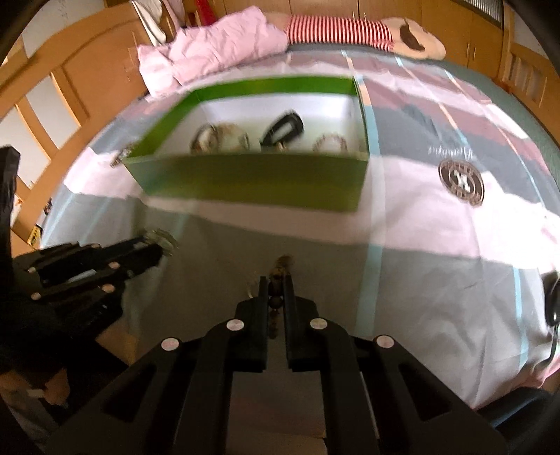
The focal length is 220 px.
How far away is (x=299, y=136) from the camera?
27.7 centimetres

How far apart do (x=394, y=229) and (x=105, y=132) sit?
2.494 ft

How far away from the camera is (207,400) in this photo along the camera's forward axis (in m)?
0.042

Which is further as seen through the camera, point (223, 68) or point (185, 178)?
point (223, 68)

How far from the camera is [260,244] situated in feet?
0.664

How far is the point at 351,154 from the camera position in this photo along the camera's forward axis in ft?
0.486

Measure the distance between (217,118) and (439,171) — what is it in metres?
0.375

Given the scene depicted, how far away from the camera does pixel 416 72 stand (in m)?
0.444

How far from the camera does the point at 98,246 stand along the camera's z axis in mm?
125

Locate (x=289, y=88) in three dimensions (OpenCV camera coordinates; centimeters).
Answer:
(1.9, -21.6, 28.4)

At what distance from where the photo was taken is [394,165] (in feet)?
0.769

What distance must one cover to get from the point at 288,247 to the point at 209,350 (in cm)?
14.0

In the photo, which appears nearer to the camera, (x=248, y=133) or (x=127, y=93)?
(x=248, y=133)

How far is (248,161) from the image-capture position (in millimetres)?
175

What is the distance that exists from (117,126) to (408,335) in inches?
31.56

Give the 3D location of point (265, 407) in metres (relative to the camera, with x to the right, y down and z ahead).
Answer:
(-0.009, 0.137, 0.122)

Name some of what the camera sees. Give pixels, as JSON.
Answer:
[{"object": "brown wooden bead bracelet", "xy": [279, 271]}]

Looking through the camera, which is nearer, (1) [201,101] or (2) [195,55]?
(1) [201,101]
